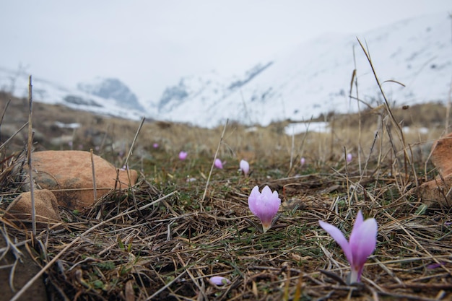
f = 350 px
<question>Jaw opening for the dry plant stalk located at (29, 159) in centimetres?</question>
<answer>0.3</answer>
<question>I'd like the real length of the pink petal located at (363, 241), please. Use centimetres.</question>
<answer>3.9</answer>
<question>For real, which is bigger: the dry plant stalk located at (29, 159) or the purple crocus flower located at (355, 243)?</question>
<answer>dry plant stalk</answer>
